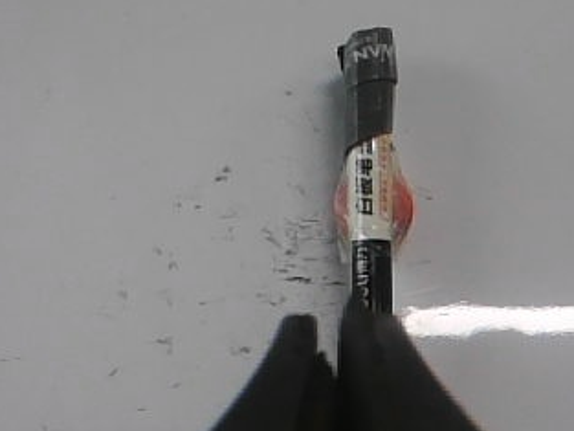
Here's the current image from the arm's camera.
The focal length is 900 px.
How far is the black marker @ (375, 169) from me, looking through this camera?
~325 mm

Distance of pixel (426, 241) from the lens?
~344 mm

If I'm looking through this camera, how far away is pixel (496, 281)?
~339 mm

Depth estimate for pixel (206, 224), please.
~352 mm

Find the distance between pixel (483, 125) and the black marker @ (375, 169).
~55 mm

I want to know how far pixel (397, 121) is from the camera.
~352 mm

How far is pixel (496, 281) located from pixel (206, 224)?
~113 mm

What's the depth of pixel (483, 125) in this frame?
~350 mm

